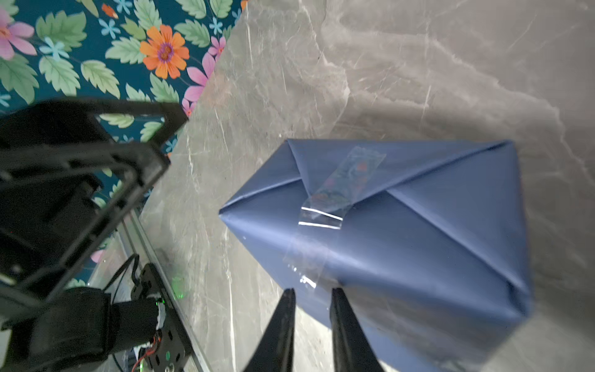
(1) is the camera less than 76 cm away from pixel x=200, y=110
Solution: Yes.
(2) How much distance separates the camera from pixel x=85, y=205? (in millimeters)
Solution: Approximately 139 mm.
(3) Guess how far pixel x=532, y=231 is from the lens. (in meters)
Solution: Approximately 0.161 m.
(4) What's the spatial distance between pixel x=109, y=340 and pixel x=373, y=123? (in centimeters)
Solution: Approximately 42.7 cm.
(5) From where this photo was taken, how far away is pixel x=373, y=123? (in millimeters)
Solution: Approximately 251 mm.
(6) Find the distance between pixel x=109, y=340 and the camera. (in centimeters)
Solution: Approximately 27.0 cm.
